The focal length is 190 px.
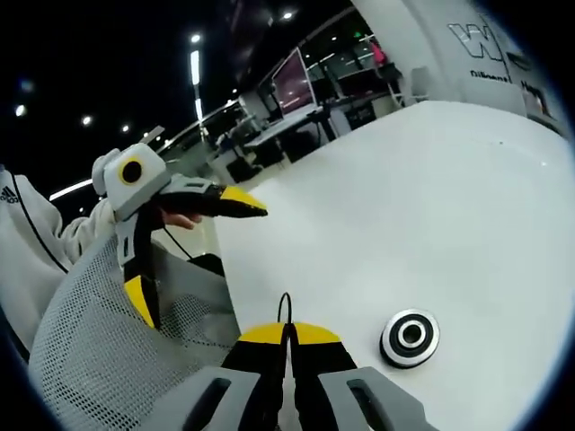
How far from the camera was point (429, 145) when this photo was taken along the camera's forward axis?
11.40 inches

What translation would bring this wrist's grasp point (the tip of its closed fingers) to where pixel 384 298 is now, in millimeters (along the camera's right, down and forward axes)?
(76, -3, 14)

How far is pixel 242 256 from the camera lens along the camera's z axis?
0.283 meters

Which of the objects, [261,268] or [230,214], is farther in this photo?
[261,268]

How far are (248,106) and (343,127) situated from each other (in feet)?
10.893

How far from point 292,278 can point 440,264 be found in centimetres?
15.5

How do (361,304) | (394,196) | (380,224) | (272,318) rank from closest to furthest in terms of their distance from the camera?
(361,304) < (272,318) < (380,224) < (394,196)

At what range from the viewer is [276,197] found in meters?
0.394

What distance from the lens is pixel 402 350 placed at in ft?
0.280

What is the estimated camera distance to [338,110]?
1.687 meters

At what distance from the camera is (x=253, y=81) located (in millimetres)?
3553

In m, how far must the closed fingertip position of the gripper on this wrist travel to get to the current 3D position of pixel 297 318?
0.044

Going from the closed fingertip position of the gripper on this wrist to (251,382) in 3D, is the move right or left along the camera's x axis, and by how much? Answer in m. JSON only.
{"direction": "left", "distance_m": 0.017}

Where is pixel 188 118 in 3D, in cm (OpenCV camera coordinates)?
(-259.3, -280.9, 373.8)

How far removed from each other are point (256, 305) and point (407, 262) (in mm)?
163

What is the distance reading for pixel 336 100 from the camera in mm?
2125

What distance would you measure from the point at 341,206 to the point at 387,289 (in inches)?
5.87

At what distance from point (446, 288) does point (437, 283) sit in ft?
0.034

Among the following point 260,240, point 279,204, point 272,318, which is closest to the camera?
point 272,318

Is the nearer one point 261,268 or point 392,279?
point 392,279

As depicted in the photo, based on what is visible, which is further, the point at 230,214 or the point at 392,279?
the point at 230,214

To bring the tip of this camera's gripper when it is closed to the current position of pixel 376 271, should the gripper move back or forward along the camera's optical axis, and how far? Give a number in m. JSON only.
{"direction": "forward", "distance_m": 0.037}

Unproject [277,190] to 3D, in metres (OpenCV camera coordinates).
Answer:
(-0.029, -0.085, 0.419)

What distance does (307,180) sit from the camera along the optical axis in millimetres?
387

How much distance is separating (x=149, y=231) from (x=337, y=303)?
21.4 centimetres

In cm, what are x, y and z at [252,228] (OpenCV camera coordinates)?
(-6.6, -0.1, 33.4)

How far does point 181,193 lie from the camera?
17.4cm
